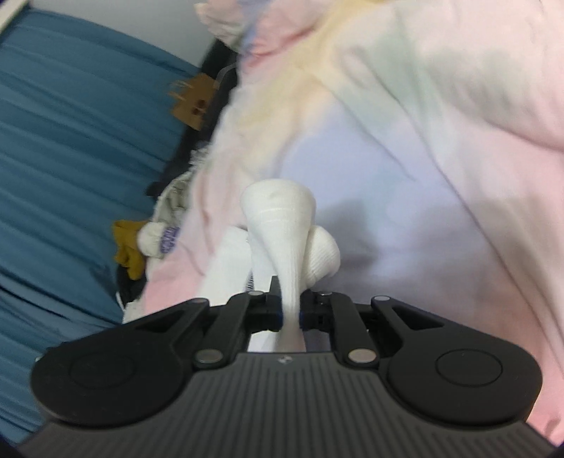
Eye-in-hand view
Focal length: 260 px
- How far is point (156, 84) beyond point (421, 298) as seen from the camera? (Unit: mm)
- 1174 mm
- camera to point (360, 32) longer than camera to point (269, 42)?
- No
- Depth to point (498, 303), please. (Unit: mm)
- 106 mm
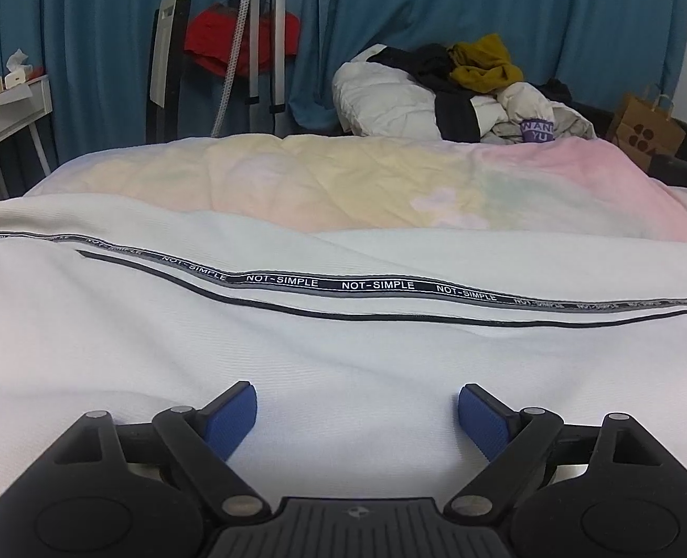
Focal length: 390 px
- How far is point (574, 171) beyond point (529, 223) as seen from the camera? (Unit: mm)
- 135 mm
- camera to point (397, 17) longer than camera to point (275, 165)?
- Yes
- Depth to point (574, 22), please. (Unit: mm)
- 1137 mm
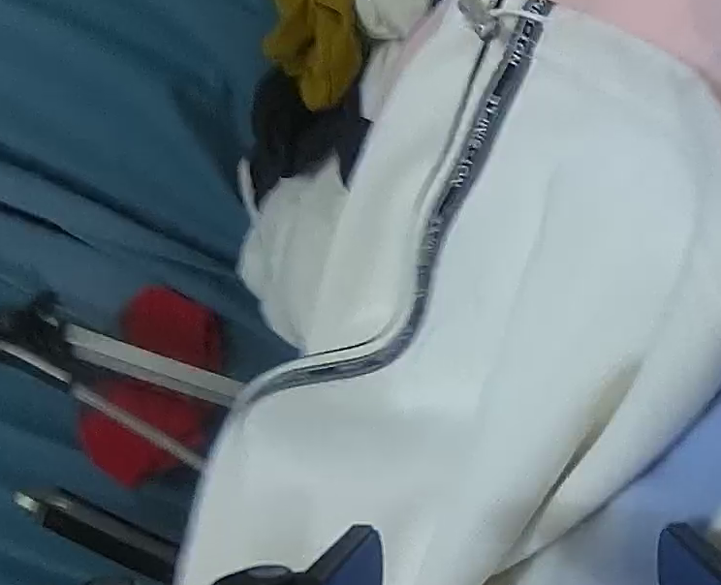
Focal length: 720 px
- How far is point (89, 386) beyond point (299, 313) as seen from the camera? (Unit: mm)
- 315 mm
- camera to point (2, 178) longer than camera to point (303, 308)?
- Yes
- Depth to point (236, 241), please. (Unit: mm)
- 1439 mm
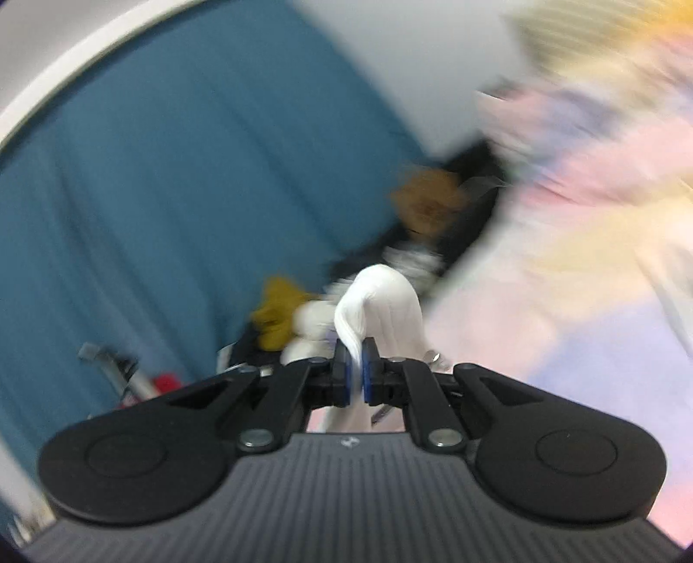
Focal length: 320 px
- How far is point (495, 302) beyond point (282, 506) as seen from the camera? (Unit: mm)
- 412 mm
- camera to point (173, 343) longer than camera to point (430, 536)?
- Yes
- Depth to point (80, 277), please. (Unit: mm)
- 1175 mm
